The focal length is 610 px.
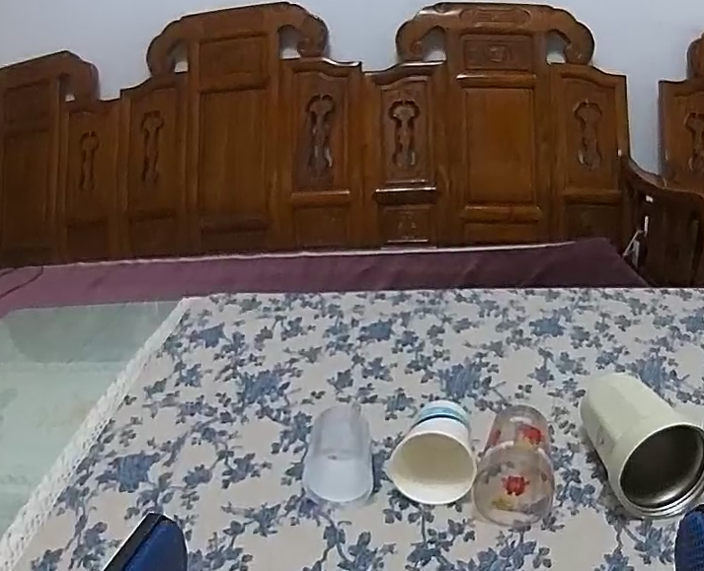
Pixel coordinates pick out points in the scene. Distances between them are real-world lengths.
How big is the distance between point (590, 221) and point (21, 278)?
1608mm

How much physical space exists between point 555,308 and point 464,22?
966 millimetres

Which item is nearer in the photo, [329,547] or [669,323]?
[329,547]

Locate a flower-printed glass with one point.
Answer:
(514,470)

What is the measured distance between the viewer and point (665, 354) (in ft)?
2.289

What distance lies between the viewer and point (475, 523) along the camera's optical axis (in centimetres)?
45.8

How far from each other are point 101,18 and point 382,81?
0.903m

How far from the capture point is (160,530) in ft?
0.346

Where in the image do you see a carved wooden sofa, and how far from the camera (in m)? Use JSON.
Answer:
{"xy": [335, 158], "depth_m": 1.590}

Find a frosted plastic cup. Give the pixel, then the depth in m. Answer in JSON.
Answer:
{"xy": [338, 460], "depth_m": 0.487}

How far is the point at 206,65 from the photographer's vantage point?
1600mm

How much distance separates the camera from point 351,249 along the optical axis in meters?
1.604

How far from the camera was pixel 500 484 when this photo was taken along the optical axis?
1.529 ft

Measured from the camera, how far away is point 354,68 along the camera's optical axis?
1555 millimetres

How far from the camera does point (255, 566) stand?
16.88 inches

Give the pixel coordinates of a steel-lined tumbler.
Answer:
(648,449)

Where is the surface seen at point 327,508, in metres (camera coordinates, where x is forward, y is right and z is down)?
(0.490, -0.024, 0.188)

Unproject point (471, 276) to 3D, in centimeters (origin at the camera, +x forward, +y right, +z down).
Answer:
(132.2, 26.3, -2.1)

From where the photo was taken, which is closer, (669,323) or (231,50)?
(669,323)

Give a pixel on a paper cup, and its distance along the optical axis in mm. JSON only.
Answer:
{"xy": [431, 452], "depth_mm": 477}

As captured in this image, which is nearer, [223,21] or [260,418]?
[260,418]

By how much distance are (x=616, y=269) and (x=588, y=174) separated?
33.1 cm
